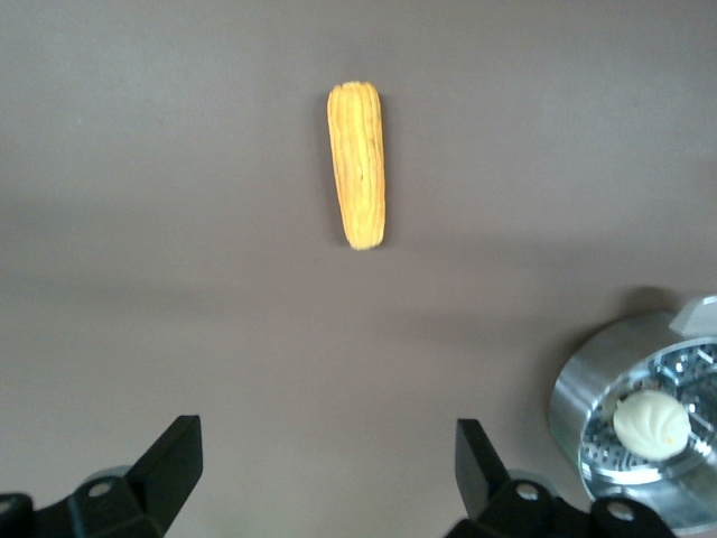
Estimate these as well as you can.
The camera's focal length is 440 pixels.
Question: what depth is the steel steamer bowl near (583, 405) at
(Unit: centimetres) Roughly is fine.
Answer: Maybe 46 centimetres.

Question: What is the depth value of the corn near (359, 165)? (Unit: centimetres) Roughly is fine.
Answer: 40 centimetres or so.

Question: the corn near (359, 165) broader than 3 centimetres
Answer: Yes

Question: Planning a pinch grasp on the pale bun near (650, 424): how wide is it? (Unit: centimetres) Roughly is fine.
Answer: 8 centimetres wide.

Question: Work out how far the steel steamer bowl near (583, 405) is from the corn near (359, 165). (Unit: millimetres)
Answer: roughly 342 millimetres

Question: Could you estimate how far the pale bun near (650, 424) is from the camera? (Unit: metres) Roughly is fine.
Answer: That's 0.49 metres.

